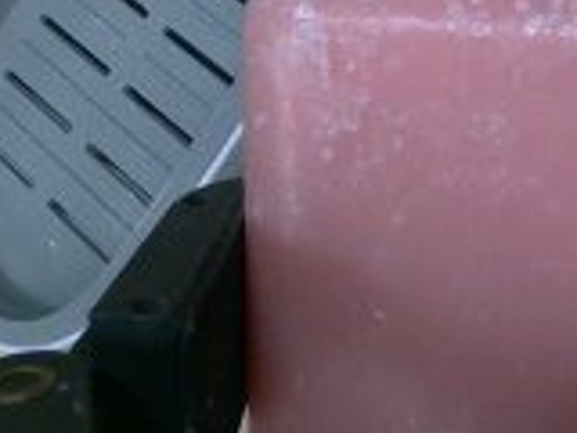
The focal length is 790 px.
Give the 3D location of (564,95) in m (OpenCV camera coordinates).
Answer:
(0.027, -0.012, 0.074)

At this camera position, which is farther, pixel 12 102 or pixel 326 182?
pixel 12 102

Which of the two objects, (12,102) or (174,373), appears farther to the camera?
(12,102)

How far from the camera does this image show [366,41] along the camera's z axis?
7.7 centimetres

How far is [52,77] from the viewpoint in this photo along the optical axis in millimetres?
198

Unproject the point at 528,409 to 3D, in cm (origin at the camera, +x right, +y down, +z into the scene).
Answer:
(2.5, 2.0, 8.1)

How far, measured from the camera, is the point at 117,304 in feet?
0.24

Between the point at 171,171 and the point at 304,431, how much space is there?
0.337 feet

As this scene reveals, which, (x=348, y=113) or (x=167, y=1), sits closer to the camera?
(x=348, y=113)

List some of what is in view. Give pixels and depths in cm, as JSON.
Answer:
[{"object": "open soap dish", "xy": [52, 135], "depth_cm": 19.7}]

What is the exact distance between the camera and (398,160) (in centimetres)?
7.8

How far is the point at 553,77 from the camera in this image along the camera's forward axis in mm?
74

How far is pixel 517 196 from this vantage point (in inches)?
3.03

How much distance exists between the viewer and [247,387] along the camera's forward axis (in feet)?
0.30

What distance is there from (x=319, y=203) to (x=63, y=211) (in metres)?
0.13

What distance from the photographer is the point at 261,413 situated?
89mm

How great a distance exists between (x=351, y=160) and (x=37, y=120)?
0.14 m
